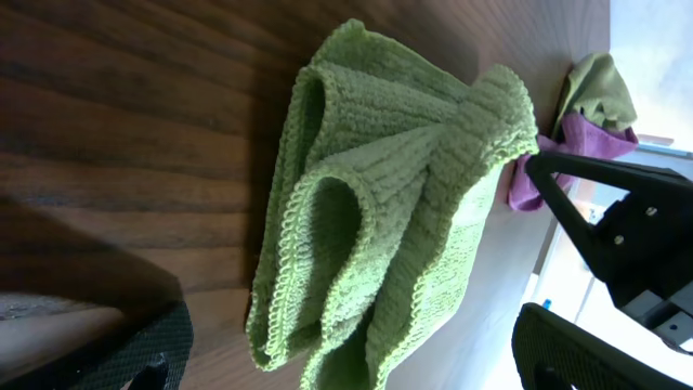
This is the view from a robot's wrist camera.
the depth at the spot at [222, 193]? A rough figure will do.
About 10 cm
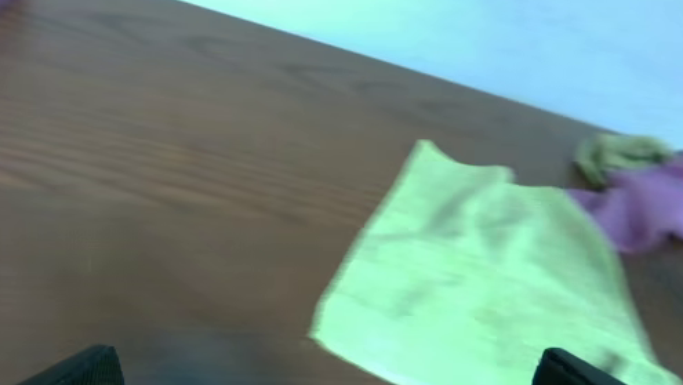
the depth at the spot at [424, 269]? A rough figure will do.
About 37 cm
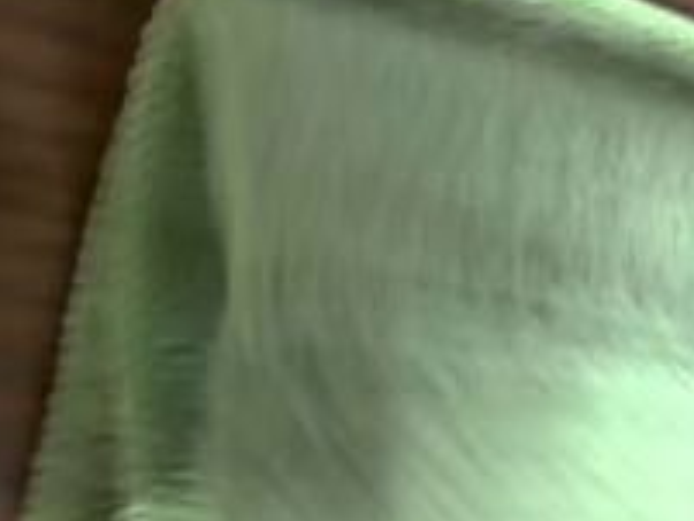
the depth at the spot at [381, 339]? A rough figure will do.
About 17 cm
